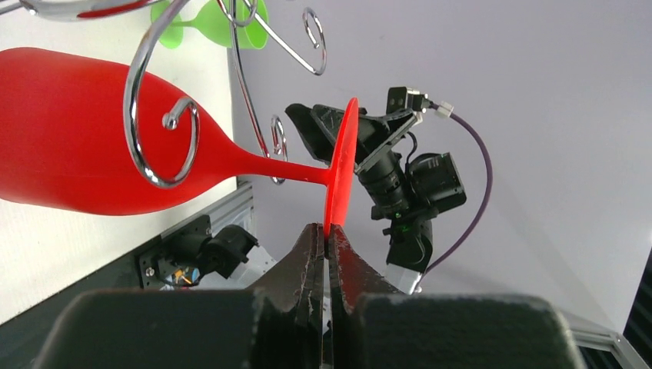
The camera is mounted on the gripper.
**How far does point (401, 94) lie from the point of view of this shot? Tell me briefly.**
17.5 inches, roughly.

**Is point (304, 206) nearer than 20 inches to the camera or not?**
nope

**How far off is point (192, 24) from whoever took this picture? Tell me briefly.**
Estimated at 21.1 inches.

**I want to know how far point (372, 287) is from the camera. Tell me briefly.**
About 3.0 inches.

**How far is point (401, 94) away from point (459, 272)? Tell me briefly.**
approx 23.7 inches

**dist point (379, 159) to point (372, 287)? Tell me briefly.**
Roughly 13.1 inches.

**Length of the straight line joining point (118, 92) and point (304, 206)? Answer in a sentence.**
It comes to 30.0 inches.

